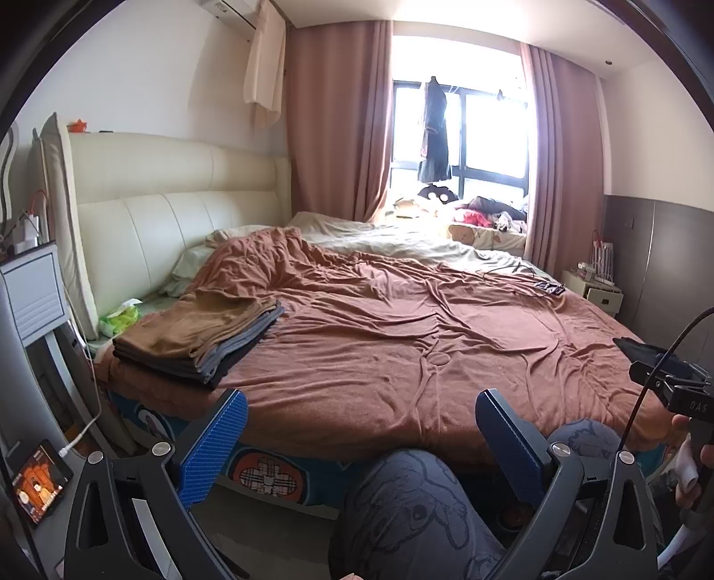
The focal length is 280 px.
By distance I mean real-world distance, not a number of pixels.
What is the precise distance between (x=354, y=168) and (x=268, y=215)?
0.658 m

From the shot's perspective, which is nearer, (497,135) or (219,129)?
(219,129)

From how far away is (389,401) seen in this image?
429mm

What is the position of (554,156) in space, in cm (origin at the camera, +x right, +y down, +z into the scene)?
(151.0, -118.6, 145.5)

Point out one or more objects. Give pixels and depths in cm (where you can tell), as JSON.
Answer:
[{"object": "black garment", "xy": [648, 350]}, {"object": "lit phone", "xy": [39, 486]}, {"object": "cream headboard", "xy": [170, 209], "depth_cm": 82.0}, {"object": "rumpled brown blanket", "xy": [402, 339], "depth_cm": 63.7}]

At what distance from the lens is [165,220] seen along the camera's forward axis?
79.1 centimetres

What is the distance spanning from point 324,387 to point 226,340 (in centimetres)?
19.4

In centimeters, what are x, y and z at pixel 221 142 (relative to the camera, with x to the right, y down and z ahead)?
(-74.6, -91.6, 115.0)

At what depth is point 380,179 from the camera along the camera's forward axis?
1.673 meters

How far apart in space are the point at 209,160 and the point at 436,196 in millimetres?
1920

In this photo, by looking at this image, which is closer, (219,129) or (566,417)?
(566,417)

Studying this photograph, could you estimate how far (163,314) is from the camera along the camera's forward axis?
0.539 m

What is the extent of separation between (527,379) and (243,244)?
0.997 metres

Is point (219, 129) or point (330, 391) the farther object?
point (219, 129)

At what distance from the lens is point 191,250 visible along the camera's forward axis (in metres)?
0.884

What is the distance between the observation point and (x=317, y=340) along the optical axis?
0.612 meters

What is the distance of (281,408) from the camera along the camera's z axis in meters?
0.394

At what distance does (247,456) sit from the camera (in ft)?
1.407
